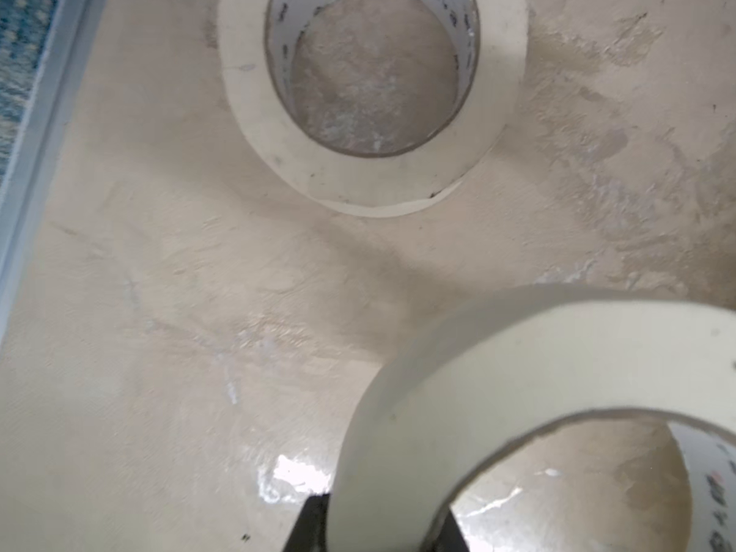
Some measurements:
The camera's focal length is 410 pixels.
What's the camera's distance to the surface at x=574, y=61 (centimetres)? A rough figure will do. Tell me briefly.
Measured from the camera, the surface at x=574, y=61 is 18 cm away.
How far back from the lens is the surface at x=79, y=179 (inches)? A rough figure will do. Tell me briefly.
The surface at x=79, y=179 lies at roughly 8 in from the camera.
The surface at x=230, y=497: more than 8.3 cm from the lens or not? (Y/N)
Y
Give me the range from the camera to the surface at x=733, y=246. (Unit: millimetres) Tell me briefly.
In camera coordinates, the surface at x=733, y=246 has a depth of 180 mm.
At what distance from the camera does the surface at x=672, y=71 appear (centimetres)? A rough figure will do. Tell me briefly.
Measured from the camera, the surface at x=672, y=71 is 18 cm away.
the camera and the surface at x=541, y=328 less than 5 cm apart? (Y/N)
N
